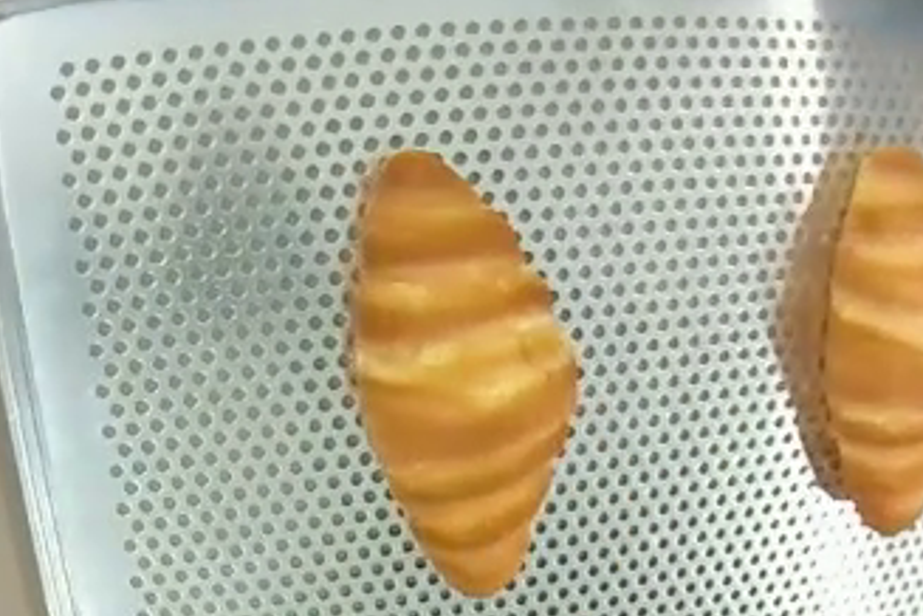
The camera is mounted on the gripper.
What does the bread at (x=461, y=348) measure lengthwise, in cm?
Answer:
12.5 centimetres
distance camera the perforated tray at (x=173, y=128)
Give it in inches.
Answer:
12.2 inches
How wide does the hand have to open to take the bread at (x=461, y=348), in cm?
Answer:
6.4 centimetres
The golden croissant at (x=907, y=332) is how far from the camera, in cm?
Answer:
31.1 centimetres
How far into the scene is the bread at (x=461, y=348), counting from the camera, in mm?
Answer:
293 millimetres
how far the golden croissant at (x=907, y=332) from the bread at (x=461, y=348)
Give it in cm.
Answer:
16.1 centimetres
